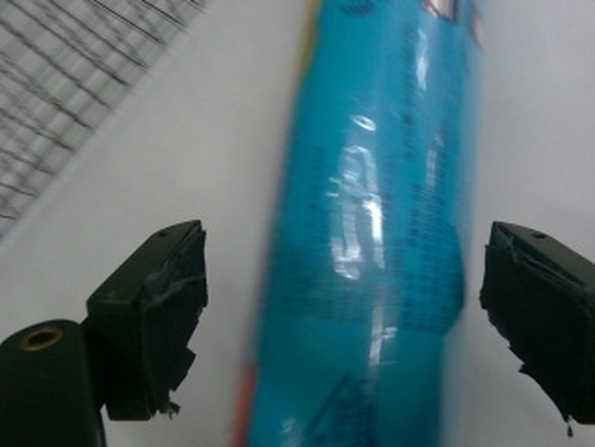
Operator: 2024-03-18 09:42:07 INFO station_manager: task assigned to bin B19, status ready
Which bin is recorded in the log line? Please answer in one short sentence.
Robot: The log line records bin B19.
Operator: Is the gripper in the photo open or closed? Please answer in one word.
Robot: Open
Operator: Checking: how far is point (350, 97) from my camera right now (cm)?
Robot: 10.5
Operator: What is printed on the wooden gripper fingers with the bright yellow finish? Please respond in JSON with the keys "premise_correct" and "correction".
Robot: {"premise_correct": false, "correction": "The gripper fingers are black rather than bright yellow, and they do not appear to be wooden; no printing is visible on them."}
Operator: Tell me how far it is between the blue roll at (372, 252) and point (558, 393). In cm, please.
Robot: 4.5
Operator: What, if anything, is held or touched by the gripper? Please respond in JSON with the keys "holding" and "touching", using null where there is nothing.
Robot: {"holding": null, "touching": null}
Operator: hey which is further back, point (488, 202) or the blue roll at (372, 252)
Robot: point (488, 202)
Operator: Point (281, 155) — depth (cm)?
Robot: 16.2
